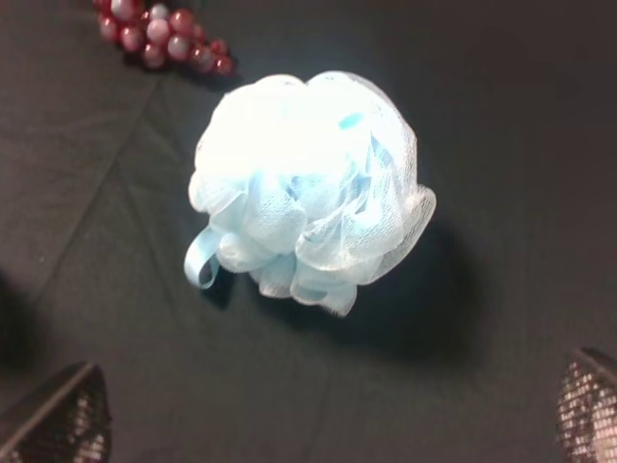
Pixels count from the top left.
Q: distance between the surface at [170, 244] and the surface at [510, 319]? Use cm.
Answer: approximately 23.2 cm
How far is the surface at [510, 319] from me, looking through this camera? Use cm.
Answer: approximately 38.2 cm
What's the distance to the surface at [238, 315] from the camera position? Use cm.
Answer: approximately 38.1 cm
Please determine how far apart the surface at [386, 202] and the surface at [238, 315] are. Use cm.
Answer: approximately 13.0 cm
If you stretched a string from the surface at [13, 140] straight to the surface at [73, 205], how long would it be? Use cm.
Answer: approximately 8.0 cm
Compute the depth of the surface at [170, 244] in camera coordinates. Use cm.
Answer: approximately 40.5 cm
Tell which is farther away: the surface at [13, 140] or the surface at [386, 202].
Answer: the surface at [13, 140]
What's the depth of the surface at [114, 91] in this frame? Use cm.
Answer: approximately 47.3 cm
